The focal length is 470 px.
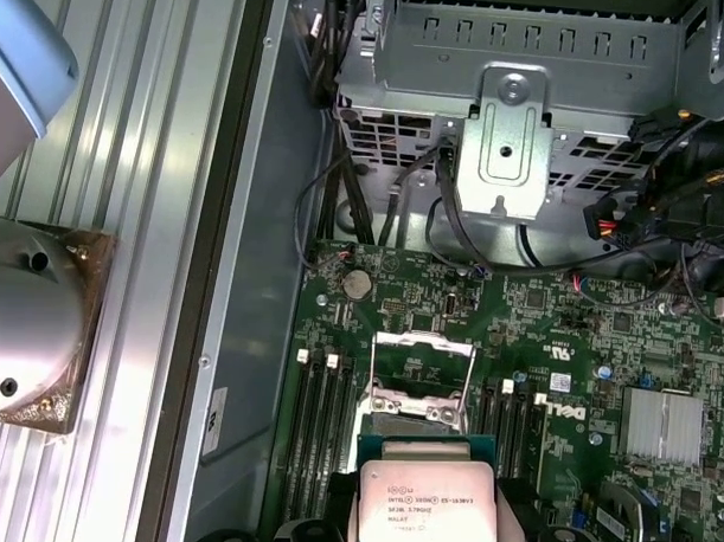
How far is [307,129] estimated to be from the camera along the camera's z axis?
29.1 centimetres

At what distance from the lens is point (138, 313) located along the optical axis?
35.8 centimetres

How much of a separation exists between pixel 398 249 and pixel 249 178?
160mm

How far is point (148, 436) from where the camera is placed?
349 millimetres

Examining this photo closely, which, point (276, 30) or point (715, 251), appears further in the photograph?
point (715, 251)

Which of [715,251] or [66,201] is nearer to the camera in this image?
[715,251]

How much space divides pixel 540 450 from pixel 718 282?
0.164 meters

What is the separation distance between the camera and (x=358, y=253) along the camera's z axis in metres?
0.335

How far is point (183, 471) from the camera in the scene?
178mm

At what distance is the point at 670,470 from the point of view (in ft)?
0.978

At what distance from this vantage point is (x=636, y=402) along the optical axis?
0.298 m

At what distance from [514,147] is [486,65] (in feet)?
0.164

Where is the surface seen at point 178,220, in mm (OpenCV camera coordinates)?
(-141, -39, 361)

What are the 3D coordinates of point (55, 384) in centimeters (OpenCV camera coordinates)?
(-23.1, 8.5, 34.9)

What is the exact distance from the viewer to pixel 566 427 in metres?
0.306

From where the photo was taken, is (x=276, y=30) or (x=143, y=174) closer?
(x=276, y=30)

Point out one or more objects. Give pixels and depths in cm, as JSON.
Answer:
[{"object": "metal drive cage", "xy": [508, 120], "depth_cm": 25.4}, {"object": "cpu cover", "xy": [423, 336], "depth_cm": 32.2}]

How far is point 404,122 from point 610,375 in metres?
0.213
